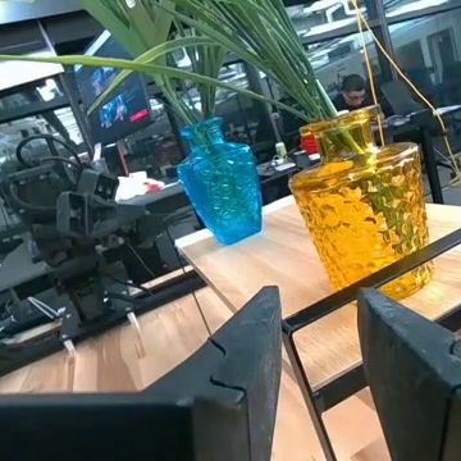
Tell me the sideways offset of the yellow vase located at (368,211) relative to the end effector.
Right: 3.2 centimetres

The yellow vase located at (368,211) — depth?
21.7 centimetres

